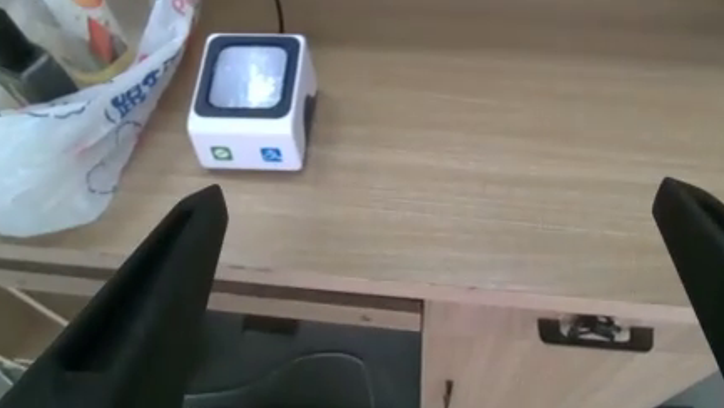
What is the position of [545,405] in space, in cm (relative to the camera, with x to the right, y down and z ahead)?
(27.1, 29.6, 77.3)

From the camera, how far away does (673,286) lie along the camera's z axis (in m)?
0.424

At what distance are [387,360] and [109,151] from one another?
0.779 m

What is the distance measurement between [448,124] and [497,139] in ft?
0.161

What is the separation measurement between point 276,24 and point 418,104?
0.198 m

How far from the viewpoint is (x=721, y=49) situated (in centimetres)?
56.4

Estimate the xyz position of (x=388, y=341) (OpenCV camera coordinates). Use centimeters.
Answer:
(5.8, 29.4, 114.7)

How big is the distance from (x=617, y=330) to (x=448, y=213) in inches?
7.27

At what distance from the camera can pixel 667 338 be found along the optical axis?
19.04 inches

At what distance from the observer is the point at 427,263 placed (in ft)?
1.468

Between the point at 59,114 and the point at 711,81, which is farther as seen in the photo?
the point at 711,81

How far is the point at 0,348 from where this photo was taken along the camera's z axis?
101.7 cm

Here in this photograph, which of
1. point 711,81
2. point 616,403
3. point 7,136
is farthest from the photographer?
point 616,403

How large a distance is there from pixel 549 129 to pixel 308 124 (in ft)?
0.756

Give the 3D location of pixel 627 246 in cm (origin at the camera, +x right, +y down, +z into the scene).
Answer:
(22.4, 3.6, 44.5)

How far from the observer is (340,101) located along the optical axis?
554mm

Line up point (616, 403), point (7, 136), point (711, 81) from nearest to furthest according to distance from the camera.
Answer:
point (7, 136) < point (711, 81) < point (616, 403)

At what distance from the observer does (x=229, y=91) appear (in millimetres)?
489

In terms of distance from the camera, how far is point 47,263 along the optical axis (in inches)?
21.47

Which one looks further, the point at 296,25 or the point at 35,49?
the point at 296,25

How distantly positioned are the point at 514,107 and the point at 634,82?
0.430ft

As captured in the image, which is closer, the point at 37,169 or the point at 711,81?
the point at 37,169

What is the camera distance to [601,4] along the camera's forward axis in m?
0.614
